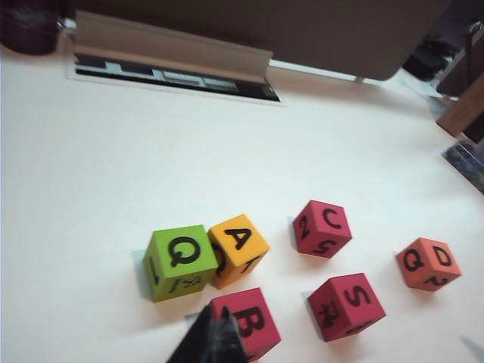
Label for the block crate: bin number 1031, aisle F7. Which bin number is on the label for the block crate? The label gives bin number 1031.
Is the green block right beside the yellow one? Yes, it is.
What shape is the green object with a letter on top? Cube
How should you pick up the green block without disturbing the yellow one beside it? Grip it on two opposite sides that aren't against the yellow block, then lift it straight up.
How far ahead along the tool axis is the block located at 237,249 from the TCP in millimeters? A rough figure will do. Leave out the unit. 207
